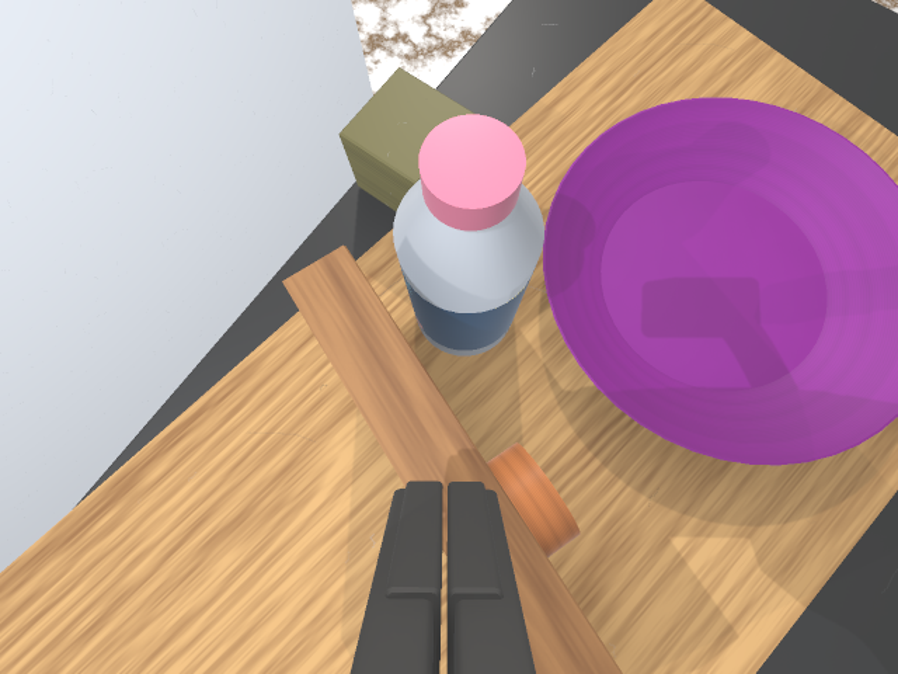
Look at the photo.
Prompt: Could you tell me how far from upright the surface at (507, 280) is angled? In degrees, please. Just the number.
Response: 28

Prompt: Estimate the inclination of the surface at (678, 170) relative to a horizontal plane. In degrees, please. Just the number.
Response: 31

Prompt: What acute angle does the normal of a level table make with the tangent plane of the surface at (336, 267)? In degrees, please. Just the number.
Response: 90

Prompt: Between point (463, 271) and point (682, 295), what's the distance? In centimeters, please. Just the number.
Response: 16.6

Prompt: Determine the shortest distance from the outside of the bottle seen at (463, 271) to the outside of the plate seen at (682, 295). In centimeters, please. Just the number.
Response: 1.3

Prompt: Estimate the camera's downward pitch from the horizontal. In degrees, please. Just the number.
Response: 76

